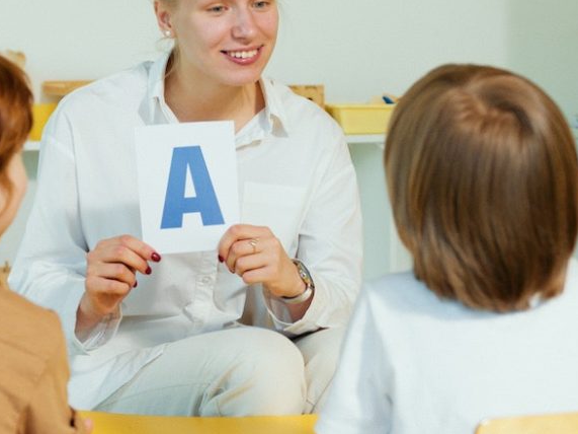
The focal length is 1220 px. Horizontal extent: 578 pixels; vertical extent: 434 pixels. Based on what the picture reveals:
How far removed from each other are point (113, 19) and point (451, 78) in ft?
10.1

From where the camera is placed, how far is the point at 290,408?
2025mm

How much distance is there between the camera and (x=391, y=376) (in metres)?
1.34

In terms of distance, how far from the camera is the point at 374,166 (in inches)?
180

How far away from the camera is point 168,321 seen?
235 cm

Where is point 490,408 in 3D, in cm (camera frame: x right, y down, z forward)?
(22, 21, 132)

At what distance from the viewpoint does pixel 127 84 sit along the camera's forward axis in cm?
245

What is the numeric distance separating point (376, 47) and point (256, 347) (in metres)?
2.77

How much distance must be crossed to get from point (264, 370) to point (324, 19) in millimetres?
2767

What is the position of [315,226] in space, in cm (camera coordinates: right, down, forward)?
(5, 2, 244)

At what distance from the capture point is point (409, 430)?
1329mm

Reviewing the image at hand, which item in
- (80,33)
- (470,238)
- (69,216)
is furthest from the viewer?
(80,33)

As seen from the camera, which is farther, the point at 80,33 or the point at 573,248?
the point at 80,33

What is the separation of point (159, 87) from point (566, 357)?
1.27 meters

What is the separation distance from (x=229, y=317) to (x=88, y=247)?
311 millimetres

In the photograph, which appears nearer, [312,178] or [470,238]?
[470,238]

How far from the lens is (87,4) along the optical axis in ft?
14.0

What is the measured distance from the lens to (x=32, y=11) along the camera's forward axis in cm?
421

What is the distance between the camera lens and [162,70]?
2448 millimetres

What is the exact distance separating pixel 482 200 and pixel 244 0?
1.14m

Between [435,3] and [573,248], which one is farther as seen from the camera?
[435,3]

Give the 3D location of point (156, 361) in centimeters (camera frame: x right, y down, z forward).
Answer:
(-23, 25, 212)

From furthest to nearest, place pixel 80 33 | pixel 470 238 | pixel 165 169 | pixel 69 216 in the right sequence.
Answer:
pixel 80 33
pixel 69 216
pixel 165 169
pixel 470 238
